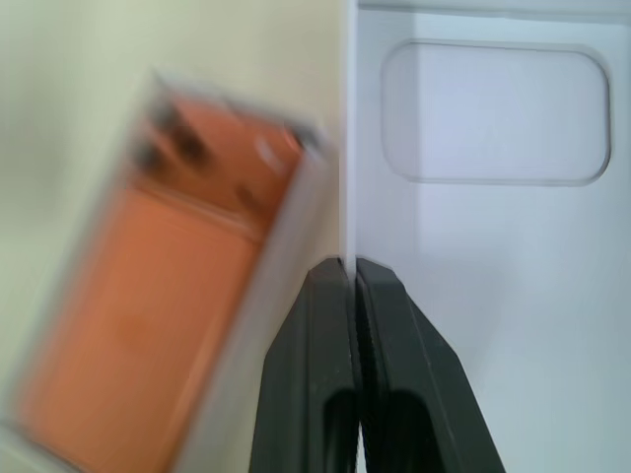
In this image, the depth of point x=525, y=58 is roughly 0.132 m.
Measured from the camera, point x=435, y=45 is 0.130 m away.
Along the optical axis, point x=455, y=95 is offset behind point x=449, y=357 by 0.064 m.
The distance between the camera and point x=476, y=19 comes out to 0.132 m.
Out of point x=519, y=47 and point x=373, y=320, closest to the camera is point x=373, y=320.
The Euclidean distance from point x=455, y=95 to point x=525, y=58 measures 0.030 m.
The straight-line distance between point x=449, y=357 and point x=476, y=19 is 0.122 m.
